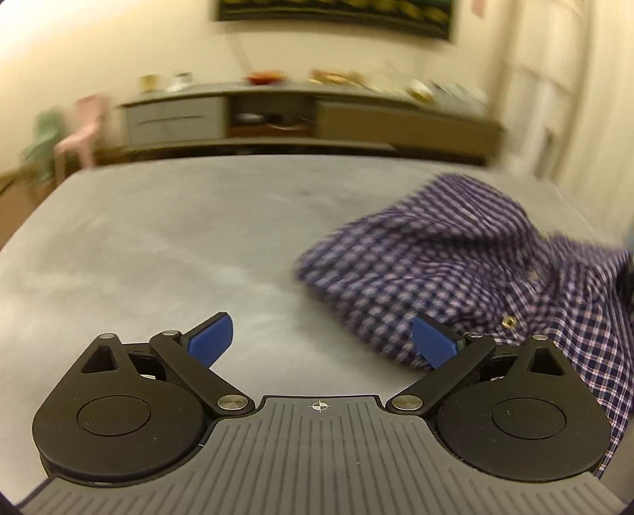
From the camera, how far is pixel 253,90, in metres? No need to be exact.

The camera is 1.38 m from pixel 253,90.

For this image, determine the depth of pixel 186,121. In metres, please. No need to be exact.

Estimated at 1.39 m.

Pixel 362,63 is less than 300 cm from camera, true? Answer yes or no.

Yes.

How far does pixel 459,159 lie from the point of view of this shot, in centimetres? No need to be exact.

I'd say 169 cm.

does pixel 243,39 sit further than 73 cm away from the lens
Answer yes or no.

Yes.

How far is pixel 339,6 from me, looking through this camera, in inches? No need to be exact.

49 in, roughly.

